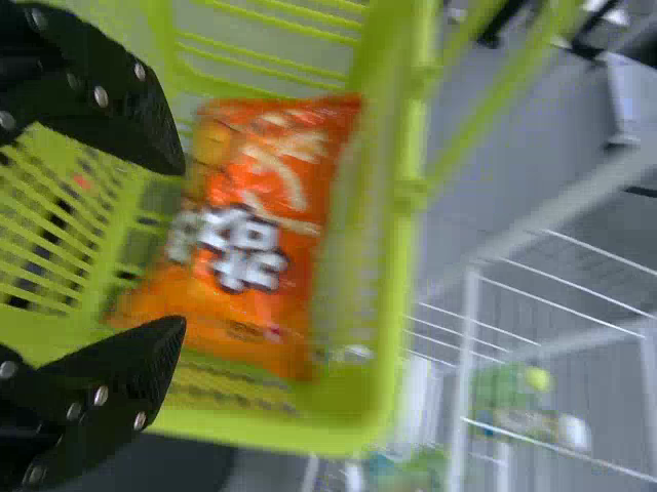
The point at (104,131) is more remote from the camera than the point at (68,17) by 2.0 centimetres.
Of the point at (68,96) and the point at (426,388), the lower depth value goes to the point at (68,96).
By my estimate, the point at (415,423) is 68.4 centimetres from the camera.
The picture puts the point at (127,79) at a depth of 9.5 centimetres.
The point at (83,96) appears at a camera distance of 8.2 centimetres.
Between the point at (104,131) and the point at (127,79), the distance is 1.4 centimetres.
